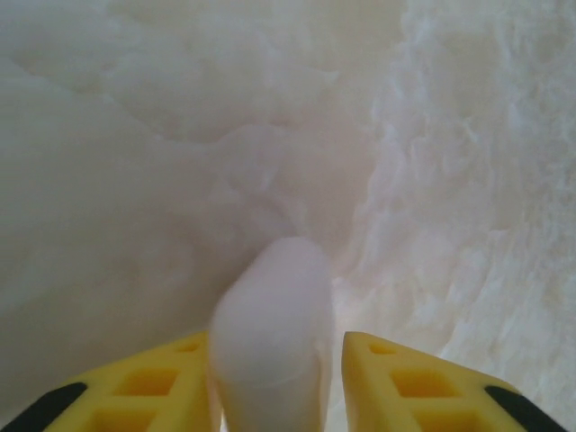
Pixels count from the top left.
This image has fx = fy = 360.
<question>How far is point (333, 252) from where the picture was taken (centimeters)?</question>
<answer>13.4 centimeters from the camera.</answer>
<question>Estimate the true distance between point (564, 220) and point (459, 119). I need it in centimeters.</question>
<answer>About 14.9 centimeters apart.</answer>
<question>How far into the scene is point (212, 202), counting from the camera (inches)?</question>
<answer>The camera is 4.2 inches from point (212, 202).</answer>
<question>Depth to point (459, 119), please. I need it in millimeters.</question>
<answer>About 178 millimeters.</answer>
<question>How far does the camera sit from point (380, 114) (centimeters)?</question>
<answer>14.6 centimeters from the camera.</answer>
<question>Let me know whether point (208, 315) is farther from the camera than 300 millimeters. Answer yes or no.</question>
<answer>No</answer>
